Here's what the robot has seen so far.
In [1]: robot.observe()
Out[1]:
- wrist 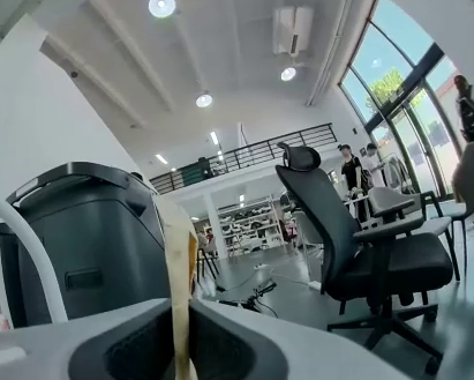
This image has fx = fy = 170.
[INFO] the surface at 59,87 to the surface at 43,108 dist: 0.67 m
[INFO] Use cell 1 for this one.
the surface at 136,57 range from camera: 3.63 m
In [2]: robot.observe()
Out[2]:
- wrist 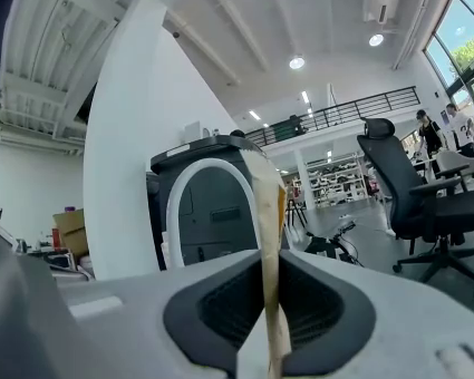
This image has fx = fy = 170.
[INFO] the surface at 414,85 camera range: 3.00 m
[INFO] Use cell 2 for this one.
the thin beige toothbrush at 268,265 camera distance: 0.10 m
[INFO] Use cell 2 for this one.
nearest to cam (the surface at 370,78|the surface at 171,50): the surface at 171,50
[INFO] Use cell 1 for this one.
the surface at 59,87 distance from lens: 1.44 m
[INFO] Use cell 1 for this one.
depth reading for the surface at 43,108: 1.10 m
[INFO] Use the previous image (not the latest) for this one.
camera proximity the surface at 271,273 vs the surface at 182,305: the surface at 182,305
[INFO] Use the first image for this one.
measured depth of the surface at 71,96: 1.67 m
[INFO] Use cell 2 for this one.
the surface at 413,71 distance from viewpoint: 2.76 m
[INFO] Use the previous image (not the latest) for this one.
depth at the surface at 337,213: 0.88 m
